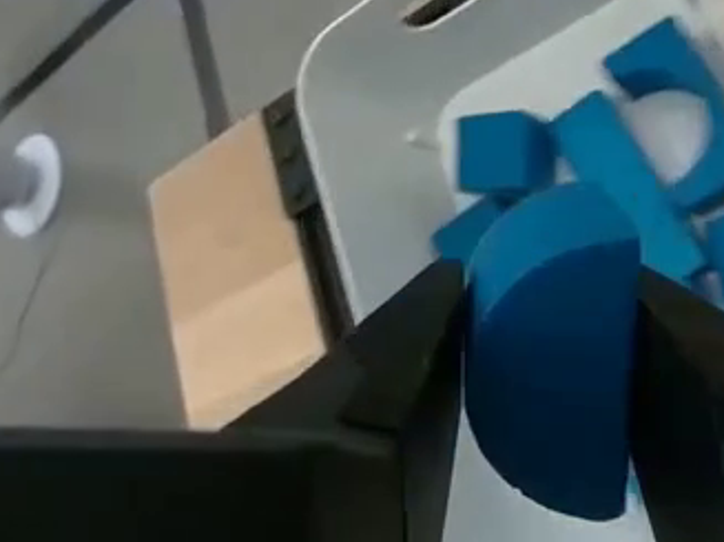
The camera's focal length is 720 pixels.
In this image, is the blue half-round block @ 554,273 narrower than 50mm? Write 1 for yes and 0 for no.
1
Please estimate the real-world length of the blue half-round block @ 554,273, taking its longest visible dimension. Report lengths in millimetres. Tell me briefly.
Somewhere around 42mm.
